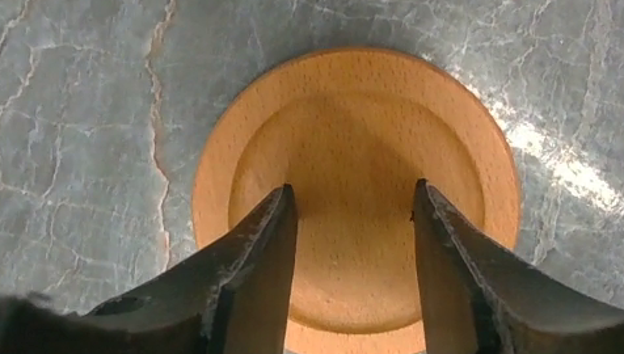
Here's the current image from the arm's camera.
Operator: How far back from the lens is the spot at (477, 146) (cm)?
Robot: 14.5 centimetres
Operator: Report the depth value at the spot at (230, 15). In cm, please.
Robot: 15.1 centimetres
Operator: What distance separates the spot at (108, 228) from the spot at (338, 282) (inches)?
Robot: 2.7 inches
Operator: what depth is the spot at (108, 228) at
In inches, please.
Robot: 6.7 inches
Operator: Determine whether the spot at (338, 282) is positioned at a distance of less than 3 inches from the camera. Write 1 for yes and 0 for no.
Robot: 0
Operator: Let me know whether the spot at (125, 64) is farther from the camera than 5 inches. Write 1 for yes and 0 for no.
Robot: 1
